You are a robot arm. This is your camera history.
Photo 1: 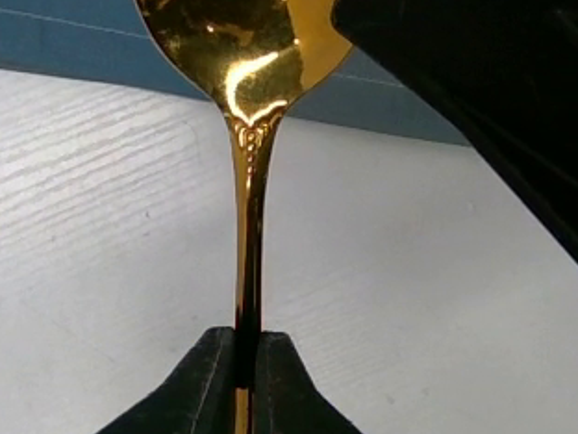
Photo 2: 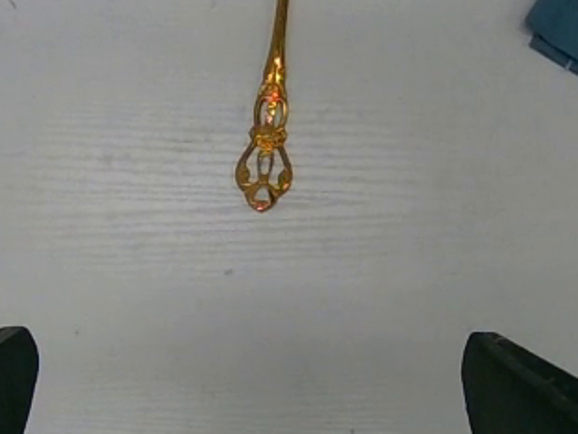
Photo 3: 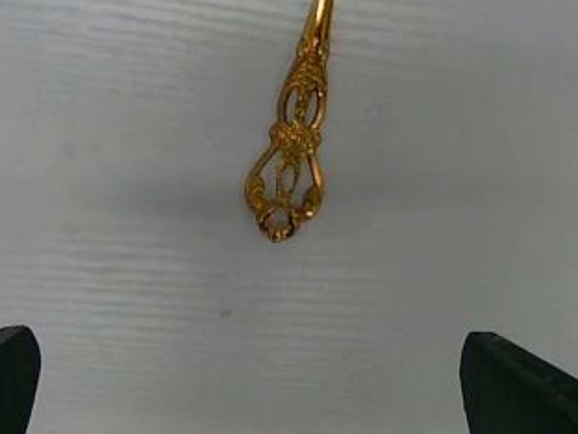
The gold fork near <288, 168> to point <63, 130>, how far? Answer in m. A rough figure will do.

0.07

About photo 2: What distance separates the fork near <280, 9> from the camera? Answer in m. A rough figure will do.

0.34

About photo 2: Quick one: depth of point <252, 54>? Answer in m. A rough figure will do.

0.34

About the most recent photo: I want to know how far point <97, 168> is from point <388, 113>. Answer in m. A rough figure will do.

0.10

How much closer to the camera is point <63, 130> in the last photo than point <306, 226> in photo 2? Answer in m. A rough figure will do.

0.10

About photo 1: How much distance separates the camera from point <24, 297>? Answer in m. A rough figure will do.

0.31

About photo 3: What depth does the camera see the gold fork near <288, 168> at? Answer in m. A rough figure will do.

0.24

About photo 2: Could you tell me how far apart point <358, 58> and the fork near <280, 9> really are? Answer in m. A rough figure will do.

0.04

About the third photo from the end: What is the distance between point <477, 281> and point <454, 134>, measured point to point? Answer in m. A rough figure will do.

0.07

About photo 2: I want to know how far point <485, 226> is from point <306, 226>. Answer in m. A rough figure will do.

0.08

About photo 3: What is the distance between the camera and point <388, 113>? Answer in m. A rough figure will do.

0.24

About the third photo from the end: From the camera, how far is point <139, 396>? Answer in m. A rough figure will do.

0.32

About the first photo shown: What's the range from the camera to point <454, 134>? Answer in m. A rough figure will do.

0.32

